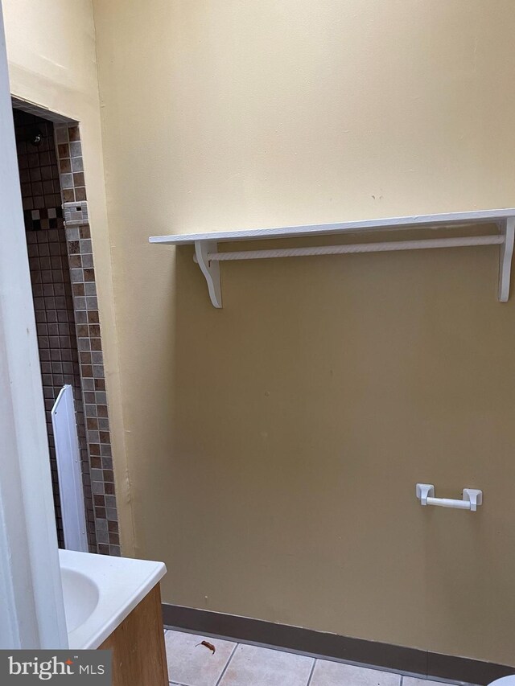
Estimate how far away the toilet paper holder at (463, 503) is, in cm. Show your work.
Opposite edges: (415, 494), (482, 501)
Real size ≈ 20.7 cm
Size in pixels = sqrt((482 - 415)^2 + (501 - 494)^2) = 67 px
Focal length ≈ 500 px
Depth = focal length * real size / size in pixels = 500 * 20.7 / 67 = 154.5 cm
